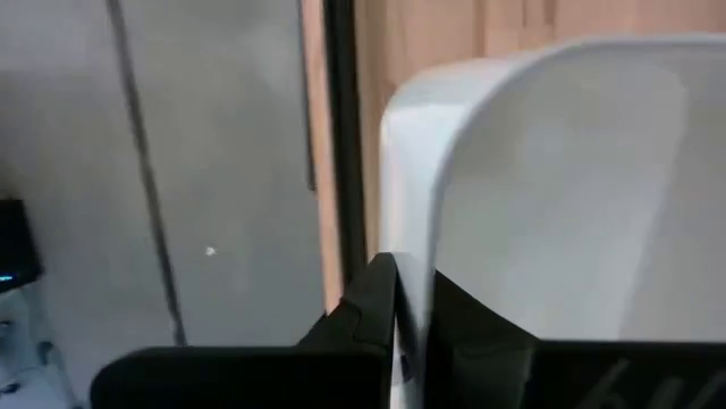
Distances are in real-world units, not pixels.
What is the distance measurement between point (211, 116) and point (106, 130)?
0.60 m

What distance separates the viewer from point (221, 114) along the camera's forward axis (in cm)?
137.1

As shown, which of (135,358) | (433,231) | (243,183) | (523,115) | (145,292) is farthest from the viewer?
(145,292)

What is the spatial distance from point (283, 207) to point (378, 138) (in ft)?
3.74

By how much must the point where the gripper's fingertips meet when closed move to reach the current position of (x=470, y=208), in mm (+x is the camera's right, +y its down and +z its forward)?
(31, -19, 35)

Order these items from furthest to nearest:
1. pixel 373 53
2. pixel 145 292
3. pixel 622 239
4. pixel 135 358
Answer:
pixel 145 292, pixel 373 53, pixel 622 239, pixel 135 358

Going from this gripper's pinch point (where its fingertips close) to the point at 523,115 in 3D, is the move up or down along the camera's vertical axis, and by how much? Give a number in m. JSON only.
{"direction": "up", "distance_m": 0.052}

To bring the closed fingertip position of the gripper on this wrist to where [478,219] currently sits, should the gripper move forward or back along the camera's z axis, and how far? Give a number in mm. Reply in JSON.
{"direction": "forward", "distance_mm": 37}

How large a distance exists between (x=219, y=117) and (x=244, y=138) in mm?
129

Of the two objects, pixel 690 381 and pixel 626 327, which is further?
pixel 626 327

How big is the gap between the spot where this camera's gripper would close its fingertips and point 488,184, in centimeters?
5.7

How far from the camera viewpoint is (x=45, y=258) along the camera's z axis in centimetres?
205.7

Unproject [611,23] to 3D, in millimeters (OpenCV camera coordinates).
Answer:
(154, -115, 227)

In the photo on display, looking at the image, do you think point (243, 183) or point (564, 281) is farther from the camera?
point (243, 183)

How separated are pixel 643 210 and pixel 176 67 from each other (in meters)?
1.58

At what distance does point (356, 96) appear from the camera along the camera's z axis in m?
0.29

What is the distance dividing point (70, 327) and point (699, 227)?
113.06 inches

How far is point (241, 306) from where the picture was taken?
161.4 centimetres

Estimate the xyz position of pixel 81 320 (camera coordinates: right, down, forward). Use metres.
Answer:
(-1.660, 0.662, 2.119)

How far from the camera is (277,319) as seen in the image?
1559 millimetres

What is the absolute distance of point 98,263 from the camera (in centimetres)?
189.9

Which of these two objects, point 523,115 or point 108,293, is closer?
point 523,115

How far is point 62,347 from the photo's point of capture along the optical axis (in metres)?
2.27

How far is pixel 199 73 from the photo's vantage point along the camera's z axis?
1357 mm

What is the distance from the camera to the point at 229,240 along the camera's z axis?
5.016ft

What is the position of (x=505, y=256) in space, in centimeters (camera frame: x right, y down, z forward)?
(5.9, 2.0, 15.4)

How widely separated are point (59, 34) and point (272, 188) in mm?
1176
